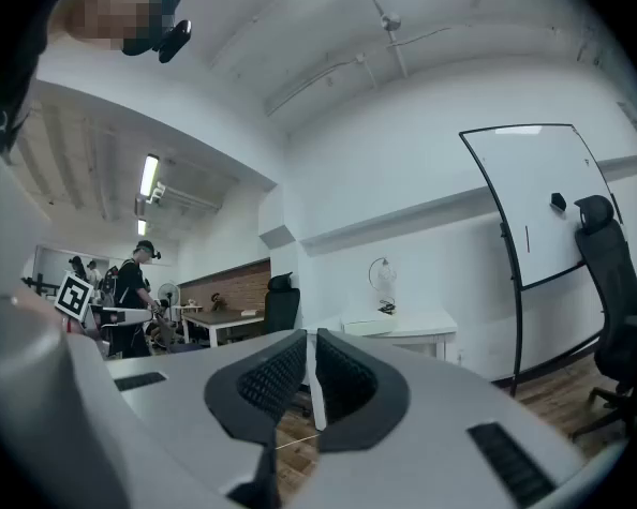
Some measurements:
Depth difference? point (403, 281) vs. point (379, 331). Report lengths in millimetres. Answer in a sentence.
Behind point (379, 331), at a greater camera distance, sits point (403, 281), by 535 mm.
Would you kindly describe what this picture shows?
A wide-angle view past a gripper's dark jaws shows a white-walled room with desks, black office chairs, a whiteboard and people on the left.
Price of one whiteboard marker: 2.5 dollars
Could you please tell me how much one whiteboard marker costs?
One whiteboard marker costs 2.5 dollars.
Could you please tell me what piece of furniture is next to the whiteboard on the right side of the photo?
A black office chair
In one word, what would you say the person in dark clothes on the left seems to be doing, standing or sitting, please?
Standing
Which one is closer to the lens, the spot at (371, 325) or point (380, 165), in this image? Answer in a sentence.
The spot at (371, 325) and point (380, 165) differ in depth, and the closer of them is the spot at (371, 325).
